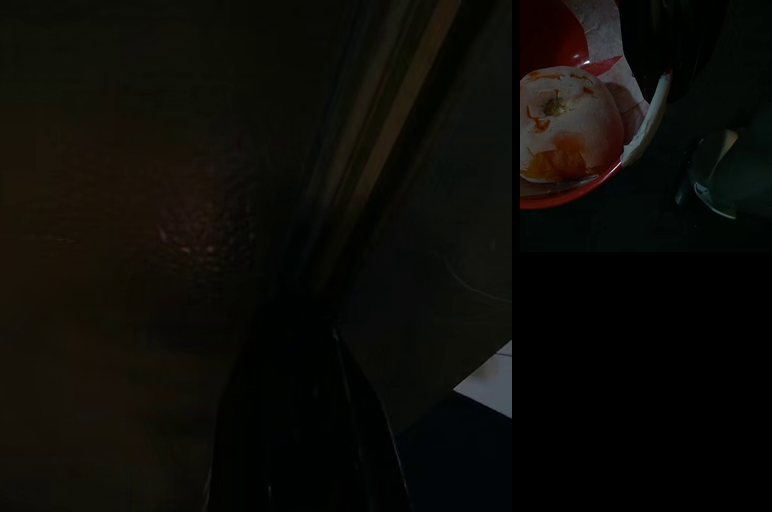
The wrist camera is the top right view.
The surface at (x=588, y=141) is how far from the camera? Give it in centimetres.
That's 10.9 centimetres.
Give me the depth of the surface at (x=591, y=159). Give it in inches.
Looks like 4.3 inches.
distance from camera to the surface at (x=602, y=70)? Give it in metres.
0.159 metres.
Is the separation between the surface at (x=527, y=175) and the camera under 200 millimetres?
yes
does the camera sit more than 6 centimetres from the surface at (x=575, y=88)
yes
